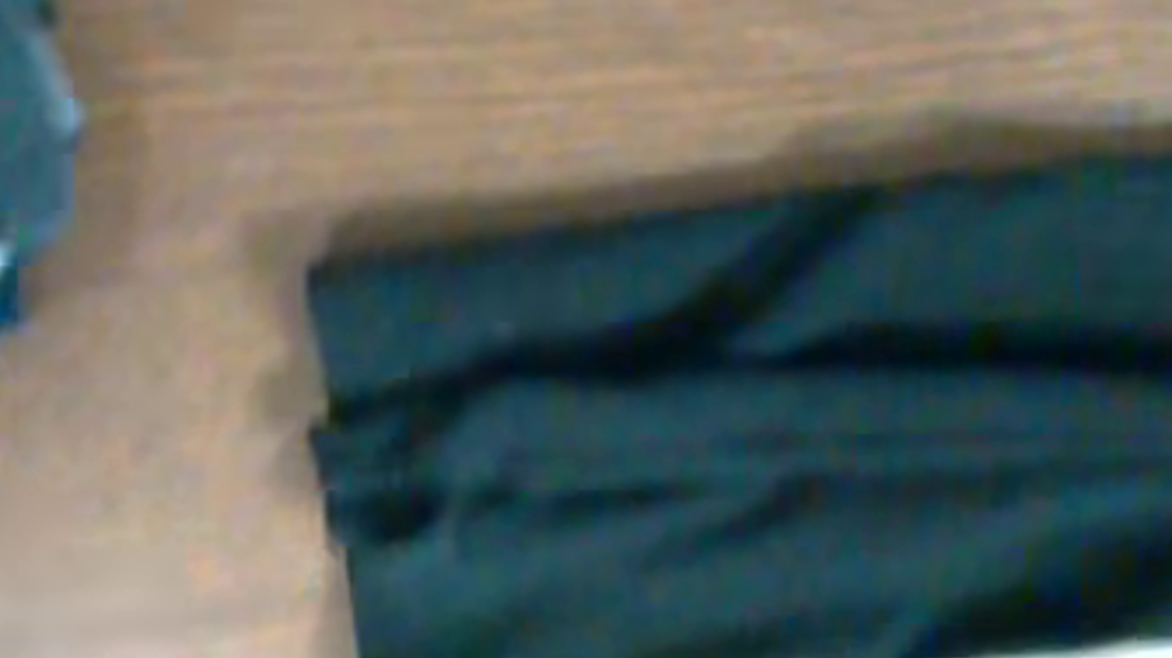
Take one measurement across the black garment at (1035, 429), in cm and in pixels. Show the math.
Actual size ≈ 15.9 cm
Edges: (1031, 172), (1039, 648)
Apparent size = √((1039 − 1031)² + (648 − 172)²) = 476 px
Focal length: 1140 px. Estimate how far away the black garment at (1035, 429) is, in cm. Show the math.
Depth = focal length × actual size ÷ apparent size = 1140 × 15.9 ÷ 476 = 38.1 cm
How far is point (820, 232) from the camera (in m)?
0.355
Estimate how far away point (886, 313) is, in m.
0.354
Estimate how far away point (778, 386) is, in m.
0.343
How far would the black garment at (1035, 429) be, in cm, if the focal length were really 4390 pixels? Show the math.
Depth = focal length × actual size ÷ apparent size = 4390 × 15.9 ÷ 476 = 146.6 cm
